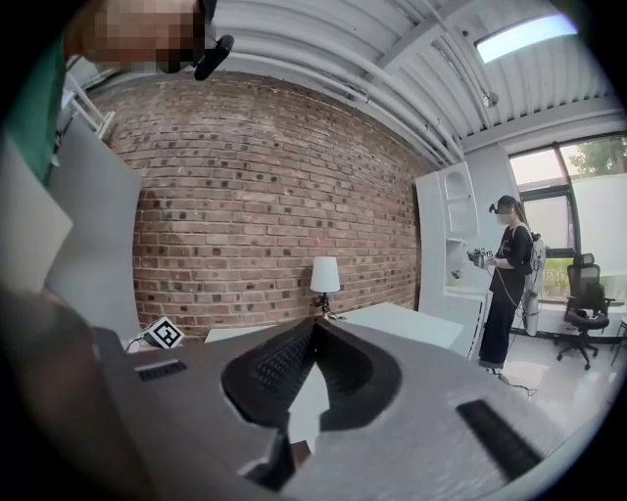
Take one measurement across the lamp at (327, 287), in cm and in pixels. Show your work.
Physical size ≈ 14.4 cm
Edges: (311, 287), (339, 287)
Size in the image = 339 - 311 = 28 px
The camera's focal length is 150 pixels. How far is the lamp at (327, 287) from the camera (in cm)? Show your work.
Distance = focal length · physical size / size in the image = 150 · 14.4 / 28 = 77.1 cm
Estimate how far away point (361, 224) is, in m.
1.03
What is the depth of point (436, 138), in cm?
125.1
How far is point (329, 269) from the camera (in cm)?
72.8
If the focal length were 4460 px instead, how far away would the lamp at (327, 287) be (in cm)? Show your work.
Distance = focal length · physical size / size in the image = 4460 · 14.4 / 28 = 2293.7 cm
